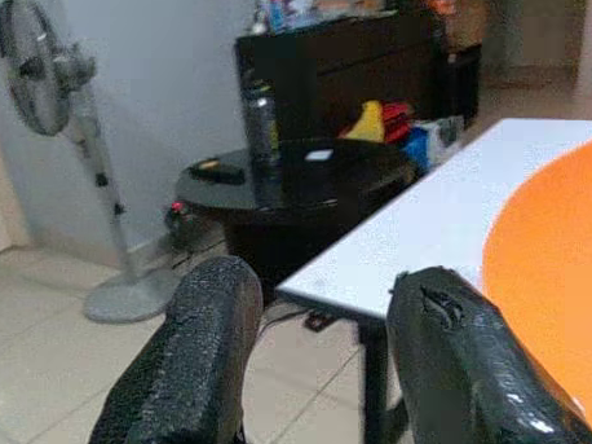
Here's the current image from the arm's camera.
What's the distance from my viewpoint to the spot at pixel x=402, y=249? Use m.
roughly 0.564m
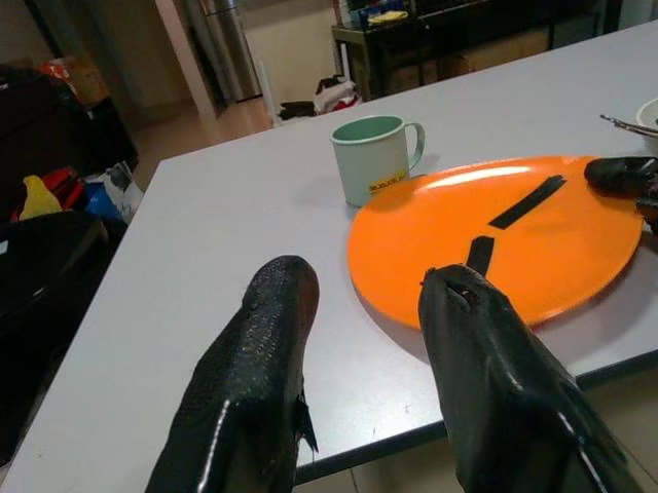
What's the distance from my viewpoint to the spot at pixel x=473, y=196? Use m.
roughly 0.424m
